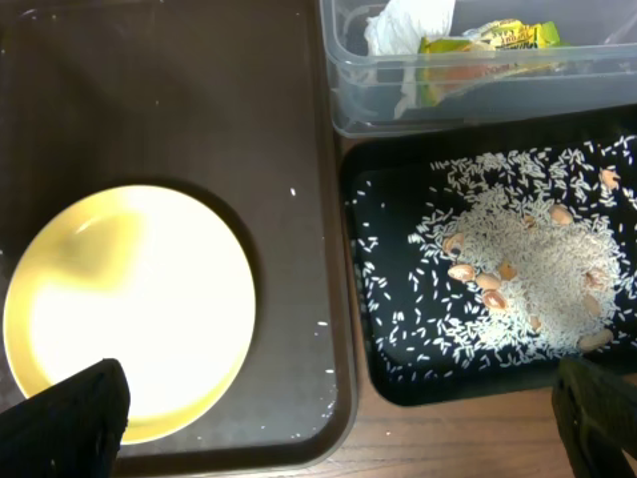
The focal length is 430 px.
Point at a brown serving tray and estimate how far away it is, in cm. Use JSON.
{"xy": [156, 92], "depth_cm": 36.7}
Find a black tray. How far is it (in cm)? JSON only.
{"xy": [387, 161], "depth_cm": 34.4}
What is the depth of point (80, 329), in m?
0.328
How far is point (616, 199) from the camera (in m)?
0.343
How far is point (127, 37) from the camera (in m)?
0.378
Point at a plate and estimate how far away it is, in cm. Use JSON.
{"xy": [132, 292], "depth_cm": 33.4}
